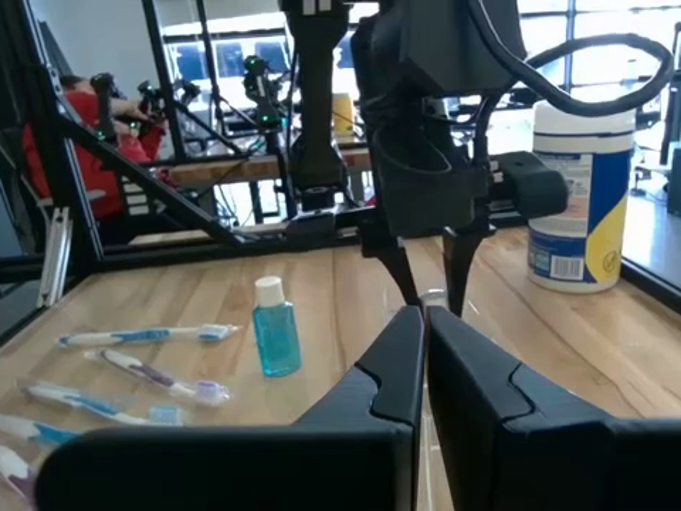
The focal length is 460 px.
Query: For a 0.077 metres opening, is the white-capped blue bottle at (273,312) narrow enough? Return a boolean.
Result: True
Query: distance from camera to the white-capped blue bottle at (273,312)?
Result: It's roughly 0.398 metres from the lens.
